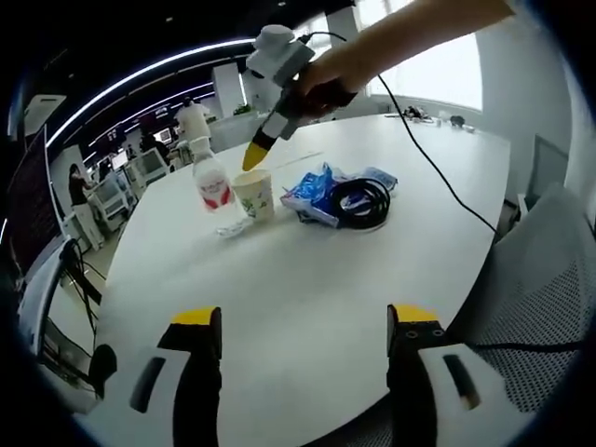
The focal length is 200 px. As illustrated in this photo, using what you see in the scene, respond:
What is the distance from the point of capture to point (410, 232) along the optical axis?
276 millimetres

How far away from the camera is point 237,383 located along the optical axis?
0.450 ft

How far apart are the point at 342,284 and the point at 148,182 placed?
9.394 feet

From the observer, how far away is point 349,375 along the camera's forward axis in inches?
5.35

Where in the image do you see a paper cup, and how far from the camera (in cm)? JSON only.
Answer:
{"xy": [255, 194], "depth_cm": 31.9}

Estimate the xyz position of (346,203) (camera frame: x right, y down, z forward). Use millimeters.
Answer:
(75, -33, 342)

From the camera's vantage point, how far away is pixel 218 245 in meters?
0.320

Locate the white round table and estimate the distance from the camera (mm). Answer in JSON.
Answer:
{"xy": [307, 280], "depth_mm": 238}

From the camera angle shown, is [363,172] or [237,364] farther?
[363,172]

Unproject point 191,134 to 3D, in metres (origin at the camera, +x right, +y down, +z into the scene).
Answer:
(-1.551, -1.199, 2.181)

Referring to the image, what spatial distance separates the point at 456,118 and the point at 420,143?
100.4 centimetres

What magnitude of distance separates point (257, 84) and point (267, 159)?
5.741 metres

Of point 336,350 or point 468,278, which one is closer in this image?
point 336,350

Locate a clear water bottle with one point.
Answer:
(212, 182)

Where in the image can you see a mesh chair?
(549, 280)

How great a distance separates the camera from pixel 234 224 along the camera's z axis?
329mm

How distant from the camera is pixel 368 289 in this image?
0.213m

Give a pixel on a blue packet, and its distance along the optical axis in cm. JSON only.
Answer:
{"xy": [312, 191], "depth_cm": 35.2}

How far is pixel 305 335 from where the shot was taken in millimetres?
178

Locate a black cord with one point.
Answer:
(438,170)

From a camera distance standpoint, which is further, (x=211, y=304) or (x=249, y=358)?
(x=211, y=304)

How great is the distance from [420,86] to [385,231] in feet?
8.434

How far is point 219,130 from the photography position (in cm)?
148.4
